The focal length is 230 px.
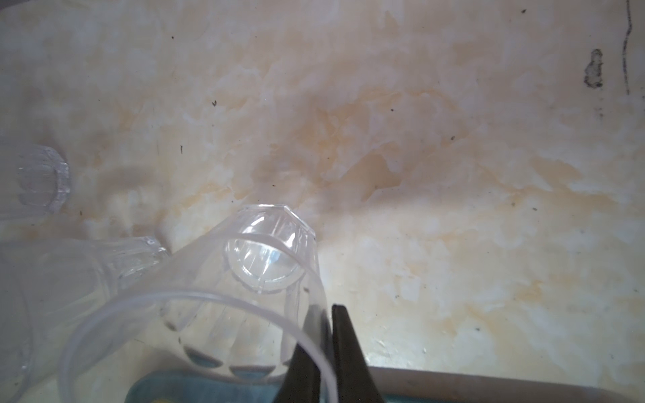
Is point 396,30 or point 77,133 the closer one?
point 396,30

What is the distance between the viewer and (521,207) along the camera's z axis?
145 millimetres

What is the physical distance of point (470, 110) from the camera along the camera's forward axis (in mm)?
152

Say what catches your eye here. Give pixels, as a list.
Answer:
- clear glass [265,258]

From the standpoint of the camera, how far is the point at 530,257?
5.65 inches

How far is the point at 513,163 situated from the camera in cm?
14.6

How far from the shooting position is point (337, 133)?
170 millimetres

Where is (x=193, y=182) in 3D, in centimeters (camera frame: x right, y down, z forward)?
(-11.4, -1.3, 19.6)

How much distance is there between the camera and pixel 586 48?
0.455 feet

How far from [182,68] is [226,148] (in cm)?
8.2

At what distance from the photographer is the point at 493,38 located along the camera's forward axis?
14.9 centimetres

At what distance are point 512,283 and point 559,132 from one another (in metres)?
0.094

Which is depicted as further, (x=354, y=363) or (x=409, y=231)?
(x=409, y=231)

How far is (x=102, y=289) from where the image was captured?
0.471 ft

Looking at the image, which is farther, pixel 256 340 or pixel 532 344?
pixel 256 340

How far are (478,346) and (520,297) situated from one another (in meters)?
0.040

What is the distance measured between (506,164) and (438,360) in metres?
0.130

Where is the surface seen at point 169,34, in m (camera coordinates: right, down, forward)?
(-0.139, -0.137, 0.203)
